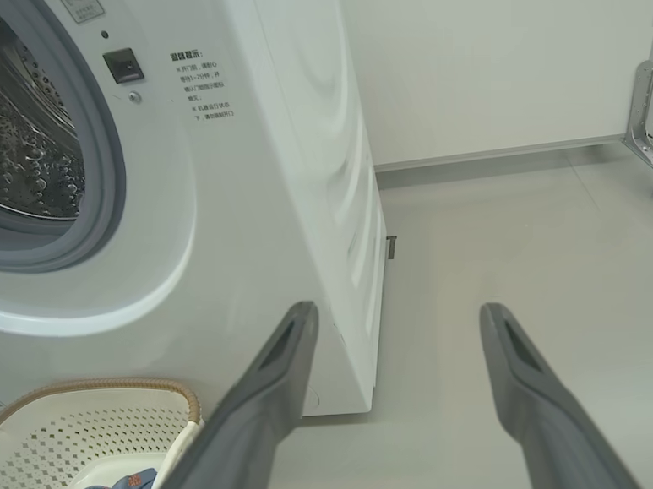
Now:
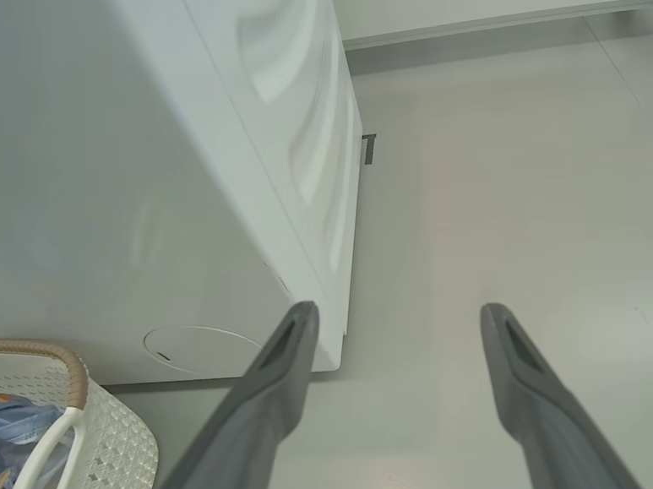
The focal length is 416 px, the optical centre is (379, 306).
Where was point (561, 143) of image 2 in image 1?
[542, 246]
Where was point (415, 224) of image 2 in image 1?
[428, 305]
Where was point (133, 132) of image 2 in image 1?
[275, 248]
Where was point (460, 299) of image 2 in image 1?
[463, 361]
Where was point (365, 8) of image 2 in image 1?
[391, 146]
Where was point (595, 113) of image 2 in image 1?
[568, 223]
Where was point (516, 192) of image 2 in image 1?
[507, 282]
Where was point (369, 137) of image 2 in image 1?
[391, 238]
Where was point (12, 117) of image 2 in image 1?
[211, 238]
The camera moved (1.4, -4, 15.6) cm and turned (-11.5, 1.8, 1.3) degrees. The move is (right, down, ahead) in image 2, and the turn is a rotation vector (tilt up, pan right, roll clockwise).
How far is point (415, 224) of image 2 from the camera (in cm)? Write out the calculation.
In image 1: (428, 305)
Lens distortion: small
Without the rotation = (428, 305) rotated by (11.5, -1.8, -1.3) degrees = (415, 219)
Shift in y = 219 − 224 = -5 px, too small to triangulate
Estimated depth ≈ 58.8 cm
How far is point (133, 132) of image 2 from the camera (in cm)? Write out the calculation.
In image 1: (275, 248)
Lens distortion: small
Without the rotation = (275, 248) rotated by (11.5, -1.8, -1.3) degrees = (253, 161)
Shift in x = 253 − 133 = 120 px
Pixels from centre = 253 − 379 = -126 px
Depth = (focal length × move right − pixels from centre × move ahead) / shift = (416 × 1.4 − (-126) × 15.6) / 120 = (582.4 − (-1965.6)) / 120 = 2548 / 120 = 21.2 cm
